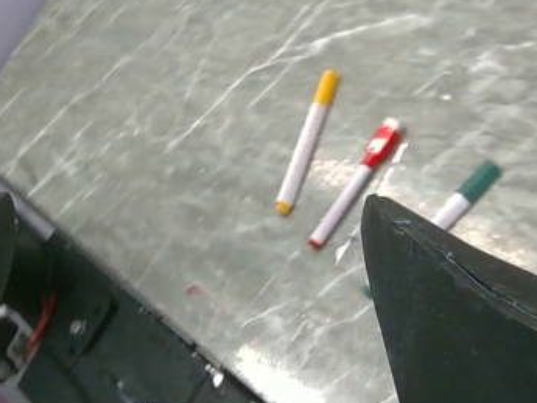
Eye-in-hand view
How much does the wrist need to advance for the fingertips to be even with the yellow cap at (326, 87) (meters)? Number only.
0.270

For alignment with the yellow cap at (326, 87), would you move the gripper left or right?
right

